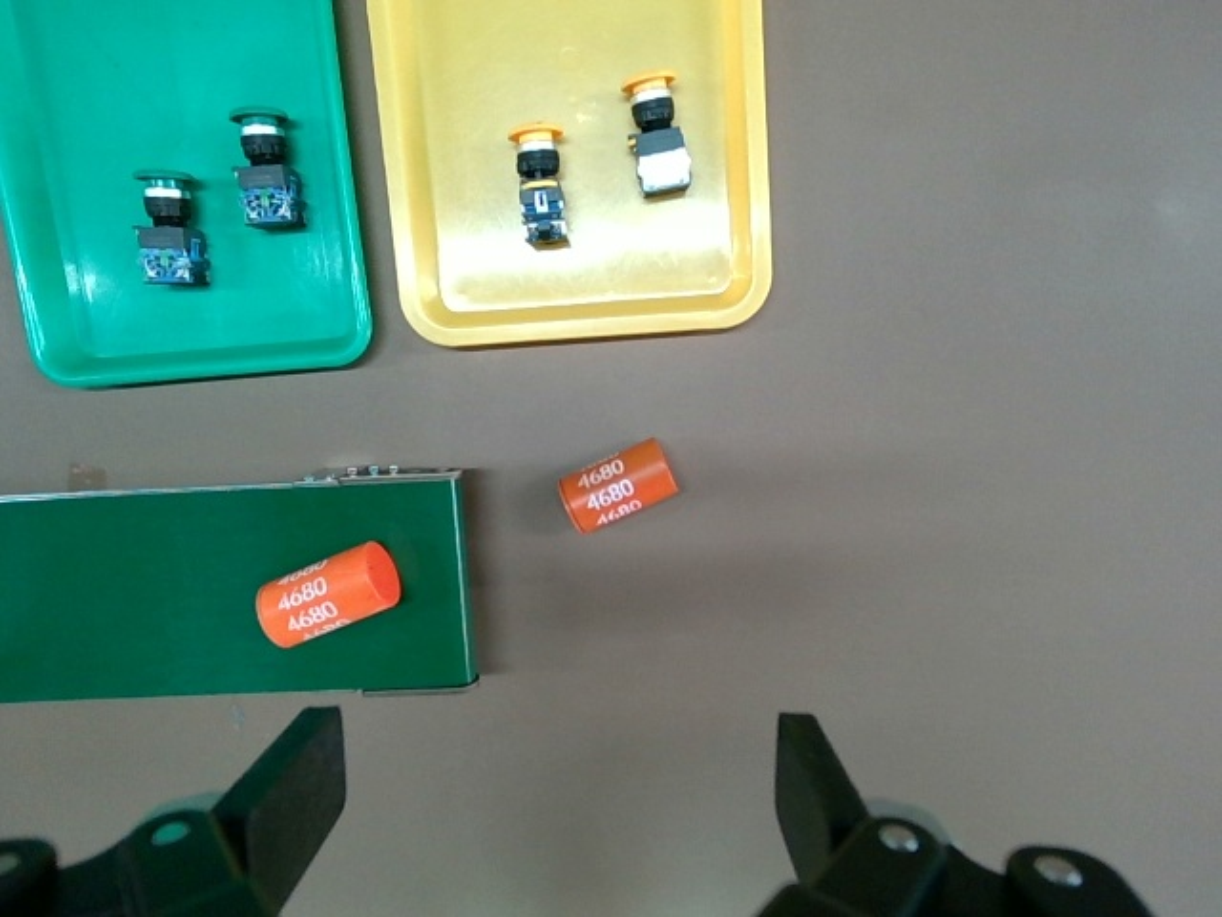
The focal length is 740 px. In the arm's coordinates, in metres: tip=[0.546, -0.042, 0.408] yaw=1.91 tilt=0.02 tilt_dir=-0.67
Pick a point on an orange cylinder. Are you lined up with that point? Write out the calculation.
Orange cylinder: pixel (340, 591)
Where the gripper would land: (604, 479)
Gap right in the picture ~ -0.176 m
Gap up in the picture ~ -0.066 m
Picture right, in the arm's axes = (cos(yaw), sin(yaw)) = (cos(1.91), sin(1.91)) = (-0.333, 0.943)
Picture up, in the arm's axes = (-sin(yaw), cos(yaw)) = (-0.943, -0.333)
Move = gap right * picture right + gap up * picture up = -0.176 * (-0.333, 0.943) + (-0.066) * (-0.943, -0.333) = (0.121, -0.144) m
New position = tip + move = (0.546, -0.042) + (0.121, -0.144) = (0.667, -0.186) m
Length of the move = sqrt(0.121**2 + (-0.144)**2) = 0.188 m
Lined up (within 0.02 m)? 0.188 >= 0.02, so no
